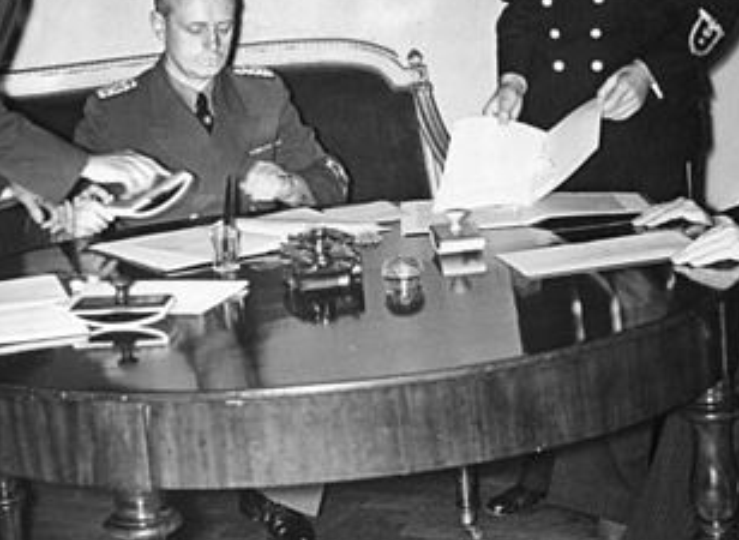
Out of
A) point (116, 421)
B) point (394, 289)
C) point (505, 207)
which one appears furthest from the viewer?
point (505, 207)

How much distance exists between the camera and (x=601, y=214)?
410 centimetres

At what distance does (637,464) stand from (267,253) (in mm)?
942

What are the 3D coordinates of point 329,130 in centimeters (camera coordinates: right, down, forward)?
(-12, -43, 548)

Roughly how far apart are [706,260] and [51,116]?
2.38 m

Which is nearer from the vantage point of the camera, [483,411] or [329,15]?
[483,411]

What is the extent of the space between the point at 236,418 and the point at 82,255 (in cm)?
123

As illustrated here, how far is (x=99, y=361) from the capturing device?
10.0 ft

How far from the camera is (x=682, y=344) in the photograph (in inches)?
126

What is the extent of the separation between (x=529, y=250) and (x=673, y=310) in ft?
1.87

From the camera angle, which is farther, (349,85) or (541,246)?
(349,85)

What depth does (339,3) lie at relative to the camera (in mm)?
5678

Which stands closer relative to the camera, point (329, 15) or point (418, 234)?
point (418, 234)

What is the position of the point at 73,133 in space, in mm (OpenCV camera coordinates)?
(-856, -395, 5171)

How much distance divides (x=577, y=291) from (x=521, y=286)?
0.12 meters

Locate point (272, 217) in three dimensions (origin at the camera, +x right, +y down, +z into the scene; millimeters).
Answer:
(-226, -123, 4172)

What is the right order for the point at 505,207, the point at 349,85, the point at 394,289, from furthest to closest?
the point at 349,85, the point at 505,207, the point at 394,289

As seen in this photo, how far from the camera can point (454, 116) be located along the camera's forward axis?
5926 mm

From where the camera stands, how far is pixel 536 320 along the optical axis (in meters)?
3.18

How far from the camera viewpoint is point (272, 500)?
15.9 ft

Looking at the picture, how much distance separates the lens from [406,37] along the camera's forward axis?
5805 millimetres

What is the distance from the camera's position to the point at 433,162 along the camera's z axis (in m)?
5.60

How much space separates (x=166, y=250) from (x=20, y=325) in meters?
0.67
